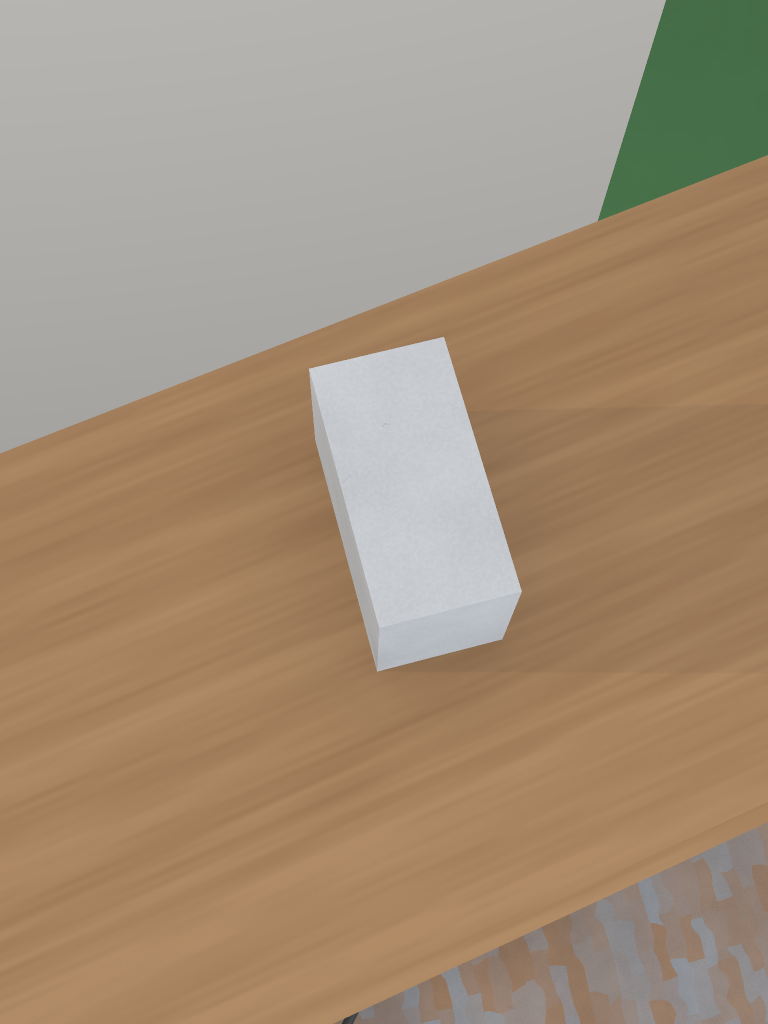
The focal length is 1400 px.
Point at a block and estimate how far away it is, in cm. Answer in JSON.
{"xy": [412, 503], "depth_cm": 29.7}
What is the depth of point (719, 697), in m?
0.33
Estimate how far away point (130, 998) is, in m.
0.31
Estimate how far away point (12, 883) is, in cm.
31.3
